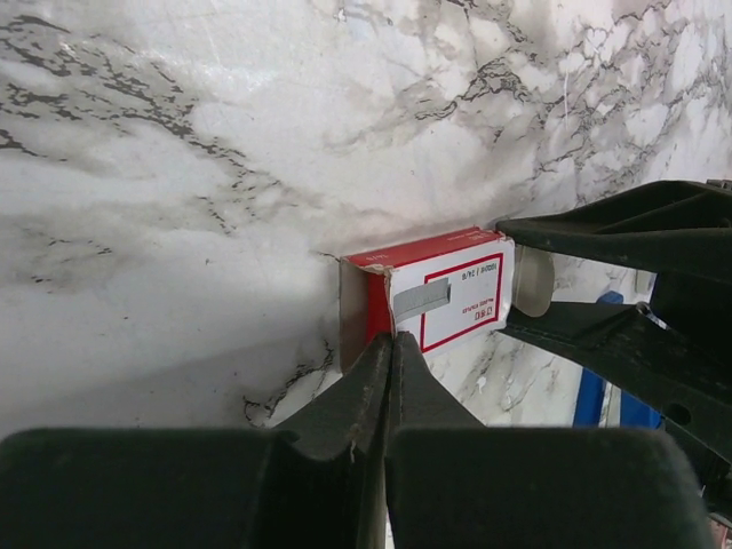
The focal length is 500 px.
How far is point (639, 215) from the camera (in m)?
0.185
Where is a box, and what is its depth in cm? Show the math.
Location: (426, 288)
Endpoints: (413, 242), (438, 353)
Size in the image = sqrt((438 - 413)^2 + (353 - 242)^2) = 114 px
Actual size ≈ 3.7 cm
Distance = focal length * actual size / size in the image = 500 * 3.7 / 114 = 16.2 cm
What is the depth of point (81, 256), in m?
0.094
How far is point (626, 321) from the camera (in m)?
0.201
